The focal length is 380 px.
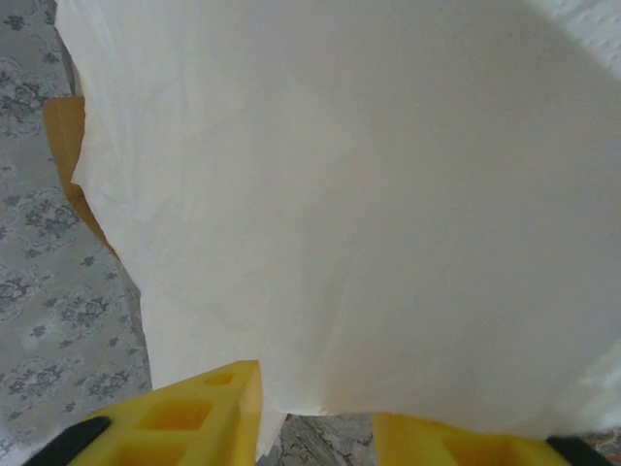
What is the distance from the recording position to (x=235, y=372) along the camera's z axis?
0.273 feet

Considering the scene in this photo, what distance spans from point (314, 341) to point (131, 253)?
129 millimetres

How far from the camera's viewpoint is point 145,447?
5.8cm

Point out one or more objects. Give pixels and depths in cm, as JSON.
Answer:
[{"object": "white paper sheet", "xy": [340, 194], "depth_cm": 10.1}]

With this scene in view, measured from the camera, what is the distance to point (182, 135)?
0.483ft

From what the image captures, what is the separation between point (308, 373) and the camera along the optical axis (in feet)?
0.37

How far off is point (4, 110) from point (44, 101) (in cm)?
3.2

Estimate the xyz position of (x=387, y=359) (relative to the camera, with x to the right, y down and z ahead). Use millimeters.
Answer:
(17, 28, 85)

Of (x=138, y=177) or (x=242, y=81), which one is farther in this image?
(x=138, y=177)

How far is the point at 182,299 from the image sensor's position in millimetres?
158

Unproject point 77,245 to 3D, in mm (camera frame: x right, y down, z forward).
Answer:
(-253, 13, 405)

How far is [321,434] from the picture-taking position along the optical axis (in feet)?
0.79

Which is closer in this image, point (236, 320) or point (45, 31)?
point (236, 320)

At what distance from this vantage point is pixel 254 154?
0.398 feet

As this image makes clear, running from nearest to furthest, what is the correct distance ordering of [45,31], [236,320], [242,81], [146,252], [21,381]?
[242,81] → [236,320] → [146,252] → [45,31] → [21,381]

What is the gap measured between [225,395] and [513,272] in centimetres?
5.7

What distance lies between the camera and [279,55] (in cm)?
10.4

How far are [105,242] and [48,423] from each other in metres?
0.36
